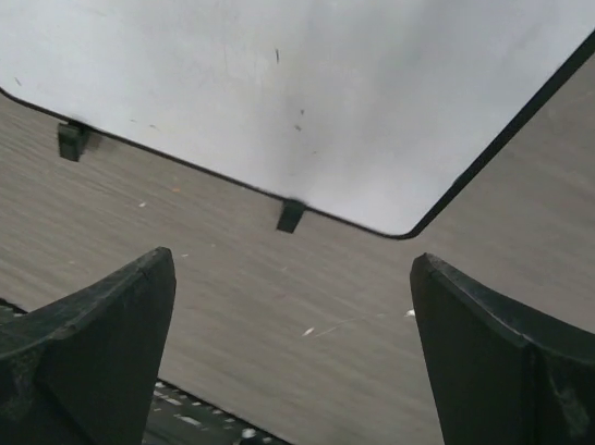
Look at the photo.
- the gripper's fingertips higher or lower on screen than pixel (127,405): Higher
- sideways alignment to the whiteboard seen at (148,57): Left: 3.1 inches
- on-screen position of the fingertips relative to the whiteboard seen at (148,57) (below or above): Below
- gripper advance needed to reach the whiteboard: 5.6 inches
